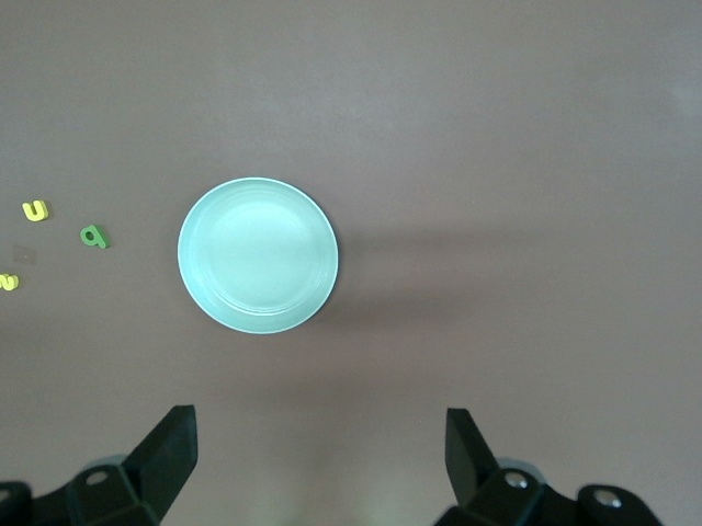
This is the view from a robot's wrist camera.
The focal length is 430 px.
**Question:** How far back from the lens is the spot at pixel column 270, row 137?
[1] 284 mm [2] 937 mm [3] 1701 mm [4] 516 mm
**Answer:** [4]

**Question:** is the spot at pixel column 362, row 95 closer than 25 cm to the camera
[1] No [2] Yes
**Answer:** [1]

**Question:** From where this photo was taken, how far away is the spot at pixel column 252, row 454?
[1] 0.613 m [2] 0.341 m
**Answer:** [1]

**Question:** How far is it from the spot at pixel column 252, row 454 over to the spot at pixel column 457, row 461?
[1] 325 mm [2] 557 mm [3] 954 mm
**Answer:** [2]

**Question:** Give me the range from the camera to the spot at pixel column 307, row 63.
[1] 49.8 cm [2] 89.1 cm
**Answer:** [1]

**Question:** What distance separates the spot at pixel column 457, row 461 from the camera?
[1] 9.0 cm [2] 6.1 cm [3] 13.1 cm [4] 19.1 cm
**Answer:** [3]

